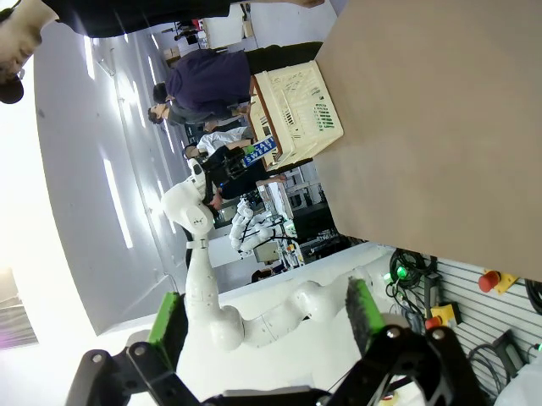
Need the camera-distance difference: the surface at <284, 33> minus the surface at <485, 161>.
=> 129.5 inches
How much is the distance from the surface at <408, 191> to the surface at <284, 33>?
=> 151.5 inches
How distant is the surface at <461, 234> from the surface at <58, 386>?
=> 117.4 inches
